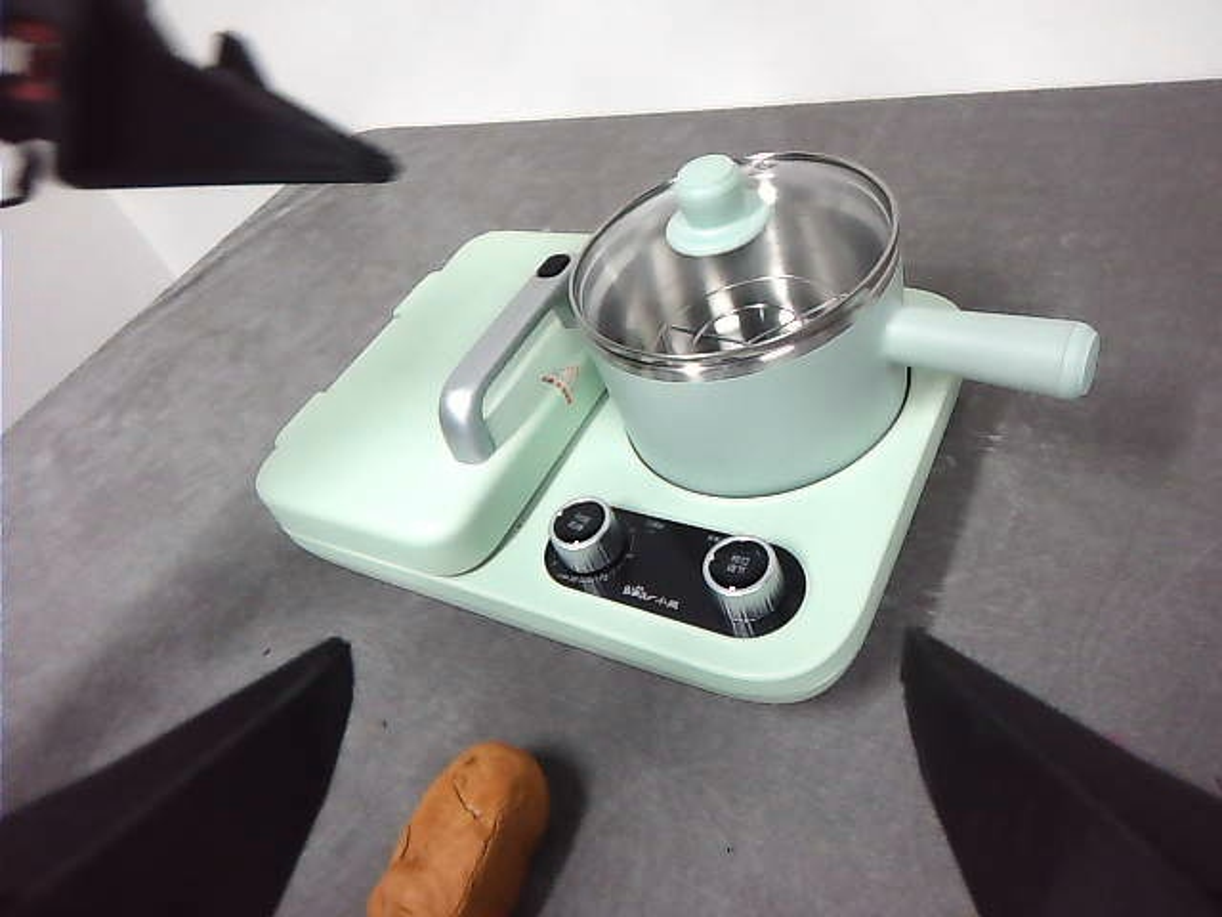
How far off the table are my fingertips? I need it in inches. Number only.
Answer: 10.7
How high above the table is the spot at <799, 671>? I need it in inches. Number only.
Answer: 2.0
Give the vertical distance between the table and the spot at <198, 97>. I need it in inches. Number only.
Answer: 11.5
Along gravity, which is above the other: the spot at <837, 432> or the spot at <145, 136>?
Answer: spot at <145, 136>
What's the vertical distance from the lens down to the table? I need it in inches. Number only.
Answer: 14.8
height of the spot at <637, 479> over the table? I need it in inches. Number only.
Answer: 2.1
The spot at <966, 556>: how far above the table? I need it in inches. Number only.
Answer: 0.0
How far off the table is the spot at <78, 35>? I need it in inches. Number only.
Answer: 12.8
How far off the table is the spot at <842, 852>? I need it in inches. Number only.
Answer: 0.0
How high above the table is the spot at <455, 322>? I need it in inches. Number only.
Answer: 3.3
